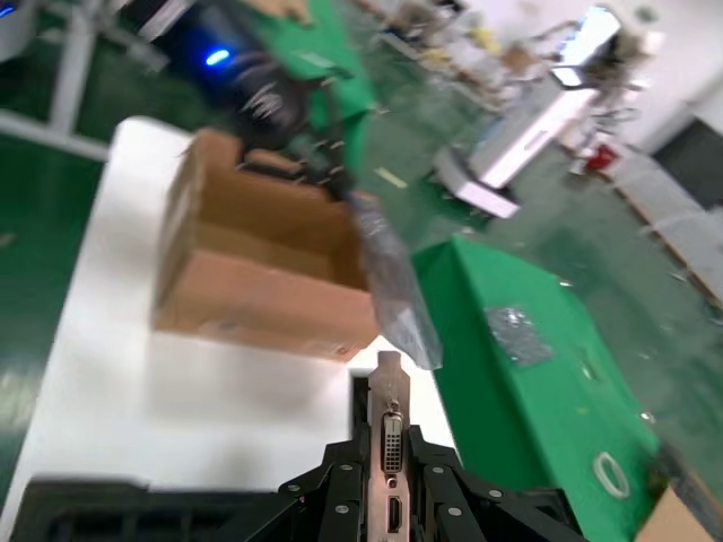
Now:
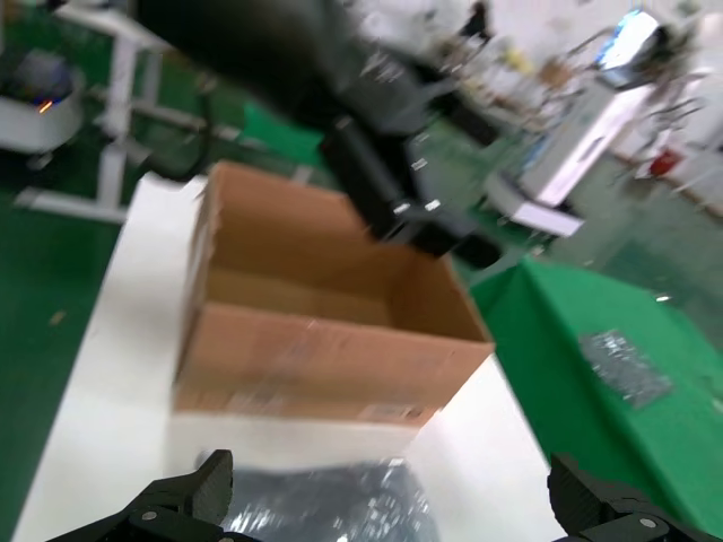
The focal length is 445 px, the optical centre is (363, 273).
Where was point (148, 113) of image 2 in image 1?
[105, 35]
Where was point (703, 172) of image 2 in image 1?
[633, 174]
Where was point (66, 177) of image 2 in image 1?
[13, 95]
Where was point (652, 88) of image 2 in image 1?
[595, 92]
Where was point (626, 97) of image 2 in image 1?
[571, 97]
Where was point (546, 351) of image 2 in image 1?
[459, 316]
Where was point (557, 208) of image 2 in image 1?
[498, 190]
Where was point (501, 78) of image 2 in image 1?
[467, 53]
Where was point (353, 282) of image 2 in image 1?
[303, 241]
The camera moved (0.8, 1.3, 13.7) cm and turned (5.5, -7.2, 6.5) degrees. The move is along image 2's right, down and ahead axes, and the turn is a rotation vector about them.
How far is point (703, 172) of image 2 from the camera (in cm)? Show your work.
Match in image 1: (633, 174)
Lens distortion: small
Without the rotation = (633, 174) rotated by (-5.5, 7.2, -6.5) degrees = (697, 176)
Disparity in x = 697 − 703 = -6 px, too small to triangulate
Estimated depth ≈ 657.1 cm
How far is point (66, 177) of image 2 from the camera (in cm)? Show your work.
Match in image 1: (13, 95)
Lens distortion: small
Without the rotation = (13, 95) rotated by (-5.5, 7.2, -6.5) degrees = (90, 188)
Disparity in x = 90 − 66 = 24 px
Pixels from centre = 90 − 363 = -273 px
Depth = (focal length × move right − pixels from centre × move ahead) / disparity = (445 × 0.8 − (-273) × 13.7) / 24 = (356 − (-3740.1)) / 24 = 4096.1 / 24 = 170.7 cm
